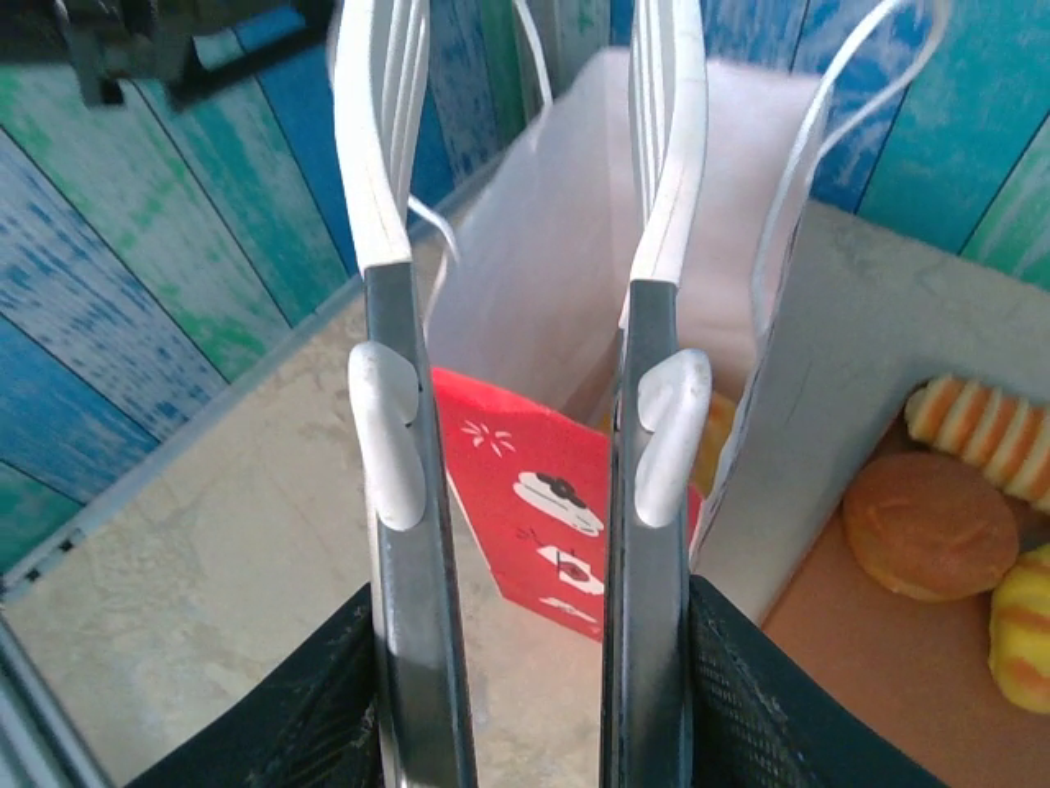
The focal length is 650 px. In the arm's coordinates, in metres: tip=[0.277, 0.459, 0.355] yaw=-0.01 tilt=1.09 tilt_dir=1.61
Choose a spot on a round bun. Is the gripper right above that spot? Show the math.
Round bun: pixel (931, 526)
Where the gripper would land: (597, 772)
Gap right in the image: about 0.207 m
Gap up in the image: about 0.120 m
Image right, in the arm's axes = (cos(yaw), sin(yaw)) = (cos(-0.01), sin(-0.01)) = (1.000, -0.010)
Image up, in the arm's axes = (-sin(yaw), cos(yaw)) = (0.010, 1.000)
Move = gap right * image right + gap up * image up = 0.207 * (1.000, -0.010) + 0.120 * (0.010, 1.000) = (0.208, 0.118) m
Goal = tip + move = (0.277, 0.459) + (0.208, 0.118) = (0.485, 0.577) m
Distance to move = sqrt(0.208^2 + 0.118^2) = 0.239 m
Lined up (within 0.02 m)? 0.239 >= 0.02, so no
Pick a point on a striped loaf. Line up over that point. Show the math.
Striped loaf: pixel (985, 435)
Where the gripper would land: (597, 772)
Gap right in the image: about 0.264 m
Gap up in the image: about 0.183 m
Image right, in the arm's axes = (cos(yaw), sin(yaw)) = (cos(-0.01), sin(-0.01)) = (1.000, -0.010)
Image up, in the arm's axes = (-sin(yaw), cos(yaw)) = (0.010, 1.000)
Move = gap right * image right + gap up * image up = 0.264 * (1.000, -0.010) + 0.183 * (0.010, 1.000) = (0.266, 0.180) m
Goal = tip + move = (0.277, 0.459) + (0.266, 0.180) = (0.543, 0.639) m
Distance to move = sqrt(0.266^2 + 0.180^2) = 0.321 m
Lined up before moving (within 0.02 m)? 0.321 >= 0.02, so no
